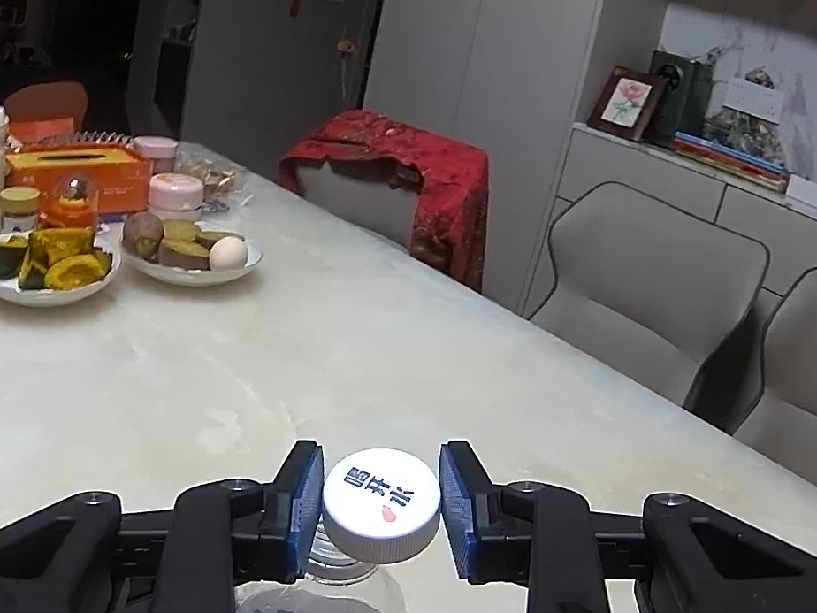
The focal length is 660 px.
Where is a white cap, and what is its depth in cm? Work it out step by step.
Location: (382, 495)
Endpoints: (323, 506), (439, 506)
Apparent size = 439 − 323 = 116 px
True size ≈ 2.2 cm
Depth = focal length × true size ÷ apparent size = 660 × 2.2 ÷ 116 = 12.5 cm
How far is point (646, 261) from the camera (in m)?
1.203
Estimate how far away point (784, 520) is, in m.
0.506
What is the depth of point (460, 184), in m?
1.276
